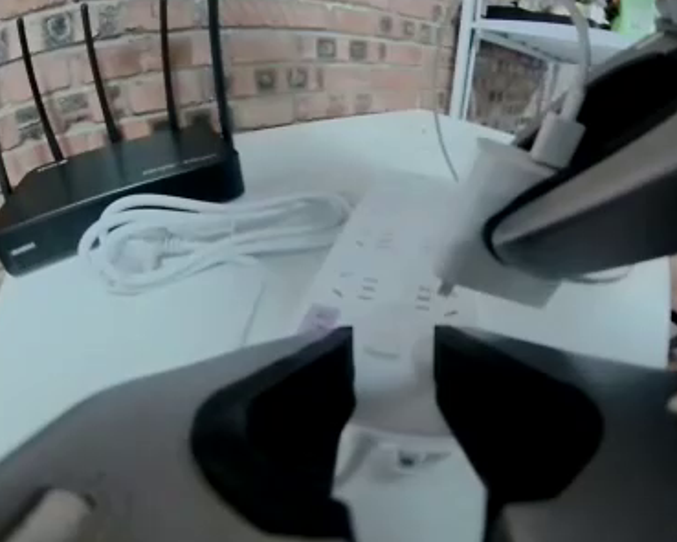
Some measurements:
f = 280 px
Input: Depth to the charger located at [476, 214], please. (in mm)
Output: approx. 81 mm
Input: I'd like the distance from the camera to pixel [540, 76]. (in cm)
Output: approx. 88.0 cm
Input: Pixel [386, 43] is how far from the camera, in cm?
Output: approx. 46.0 cm
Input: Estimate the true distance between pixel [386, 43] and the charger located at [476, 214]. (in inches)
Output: approx. 24.0 in
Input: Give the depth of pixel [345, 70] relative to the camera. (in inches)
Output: approx. 18.2 in
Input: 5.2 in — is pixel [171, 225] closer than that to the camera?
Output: no
